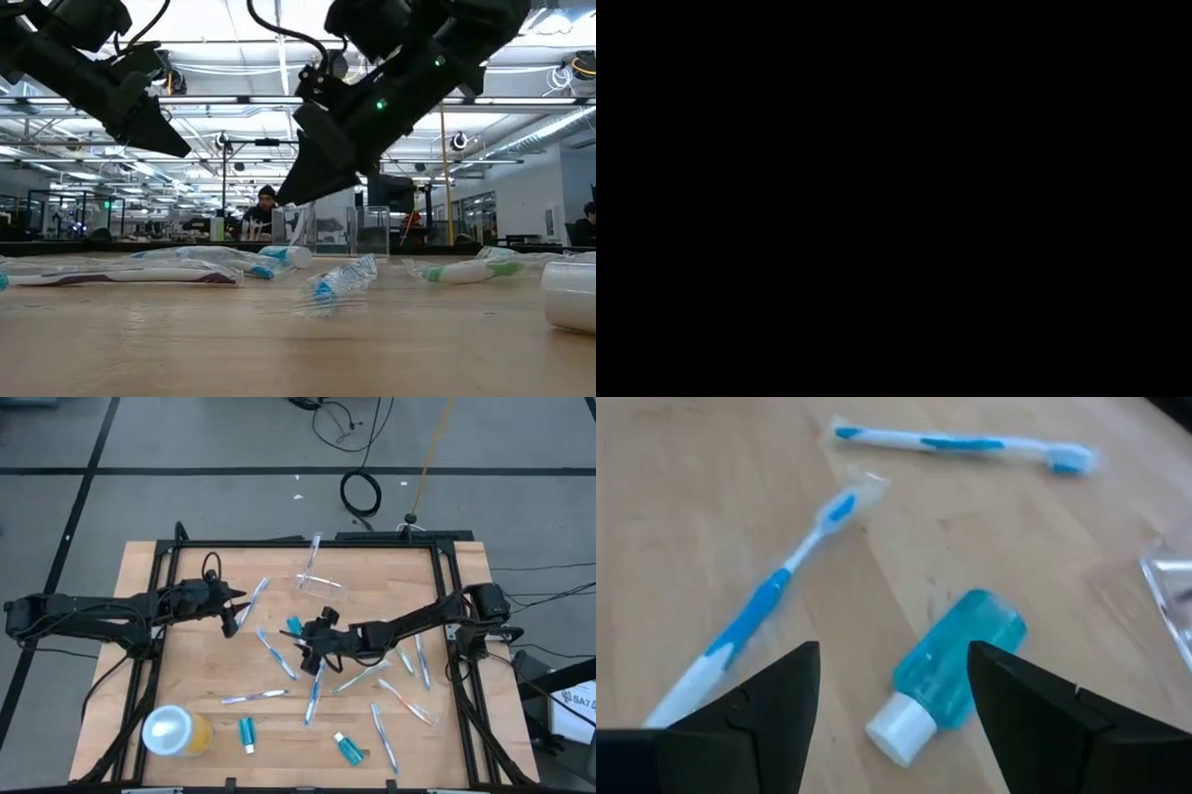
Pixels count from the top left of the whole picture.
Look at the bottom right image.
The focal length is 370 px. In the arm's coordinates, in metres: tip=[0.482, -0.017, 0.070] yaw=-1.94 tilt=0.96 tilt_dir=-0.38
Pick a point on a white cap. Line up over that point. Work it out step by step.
White cap: pixel (901, 728)
Where the gripper would land: (880, 710)
Gap right in the picture ≈ 0.009 m
Gap up in the picture ≈ -0.008 m
Picture right, in the arm's axes = (cos(yaw), sin(yaw)) = (cos(-1.94), sin(-1.94)) = (-0.361, -0.933)
Picture up, in the arm's axes = (-sin(yaw), cos(yaw)) = (0.933, -0.361)
Move = gap right × picture right + gap up × picture up = 0.009 × (-0.361, -0.933) + (-0.008) × (0.933, -0.361) = (-0.011, -0.006) m
Target = tip + move = (0.482, -0.017) + (-0.011, -0.006) = (0.471, -0.023) m
Length of the move = √((-0.011)² + (-0.006)²) = 0.013 m
Lined up before moving (within 0.02 m)? 0.013 < 0.02, so yes
